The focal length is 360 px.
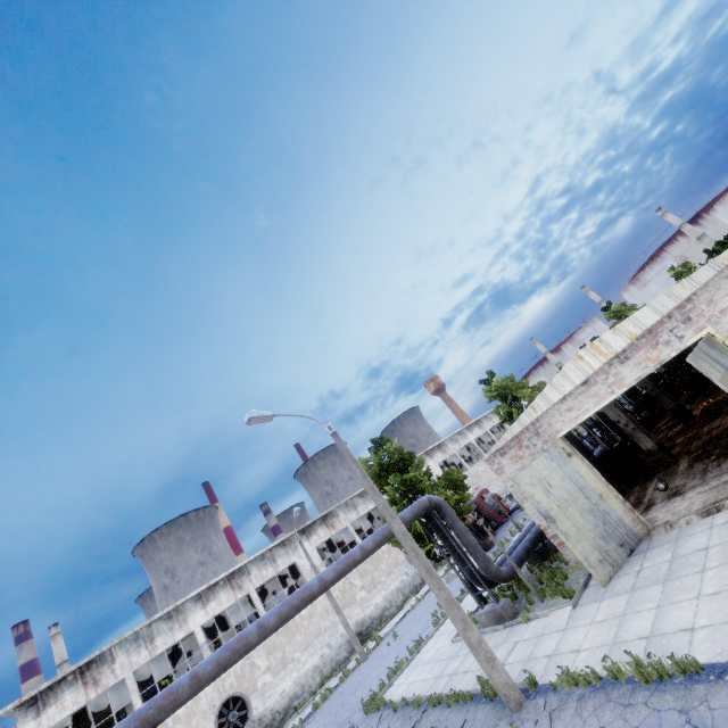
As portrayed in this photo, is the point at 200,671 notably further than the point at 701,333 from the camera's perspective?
No

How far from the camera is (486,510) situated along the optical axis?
107 feet

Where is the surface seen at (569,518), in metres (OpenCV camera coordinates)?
(6.72, 5.05, 11.92)

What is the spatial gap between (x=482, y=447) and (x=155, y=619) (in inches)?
1676

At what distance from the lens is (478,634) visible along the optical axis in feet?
31.8

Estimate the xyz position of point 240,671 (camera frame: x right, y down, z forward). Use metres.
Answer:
(-8.25, 20.56, 24.33)

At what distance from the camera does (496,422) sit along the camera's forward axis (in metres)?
53.2

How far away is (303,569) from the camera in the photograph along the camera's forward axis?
1181 inches

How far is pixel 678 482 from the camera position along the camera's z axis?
13.9 meters

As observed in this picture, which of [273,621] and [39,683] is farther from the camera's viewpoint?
[39,683]

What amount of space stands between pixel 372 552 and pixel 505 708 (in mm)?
5570

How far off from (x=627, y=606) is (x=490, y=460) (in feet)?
22.5

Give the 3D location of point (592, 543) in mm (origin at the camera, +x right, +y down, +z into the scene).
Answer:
(7254, 5699, 11578)

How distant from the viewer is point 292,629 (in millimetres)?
27016

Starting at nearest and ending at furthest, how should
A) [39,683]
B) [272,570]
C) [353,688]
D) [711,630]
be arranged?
[711,630] → [353,688] → [272,570] → [39,683]

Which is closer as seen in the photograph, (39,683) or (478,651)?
(478,651)

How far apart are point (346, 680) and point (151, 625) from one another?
13.3m

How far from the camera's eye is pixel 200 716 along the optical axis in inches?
877

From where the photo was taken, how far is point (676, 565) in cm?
966

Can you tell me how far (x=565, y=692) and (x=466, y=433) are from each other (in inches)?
1643

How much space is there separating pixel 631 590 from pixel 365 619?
25.1 meters

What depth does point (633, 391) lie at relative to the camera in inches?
1041

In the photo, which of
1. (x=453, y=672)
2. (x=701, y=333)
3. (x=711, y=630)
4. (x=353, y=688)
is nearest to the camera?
(x=711, y=630)
